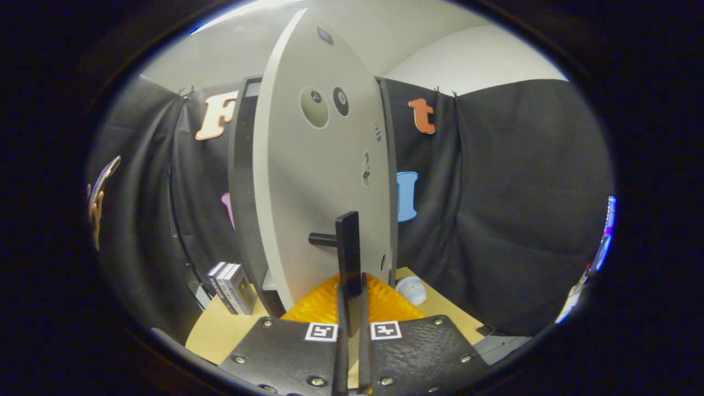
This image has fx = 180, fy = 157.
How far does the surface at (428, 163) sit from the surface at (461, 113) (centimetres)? Approx. 40.6 centimetres
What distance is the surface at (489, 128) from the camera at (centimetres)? Approx. 56.9 centimetres
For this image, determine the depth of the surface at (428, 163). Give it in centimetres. Approx. 67.7 centimetres
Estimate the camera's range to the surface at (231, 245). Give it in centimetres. Approx. 44.3 centimetres
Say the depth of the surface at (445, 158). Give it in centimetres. Approx. 68.2 centimetres
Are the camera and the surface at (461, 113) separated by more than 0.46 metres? Yes
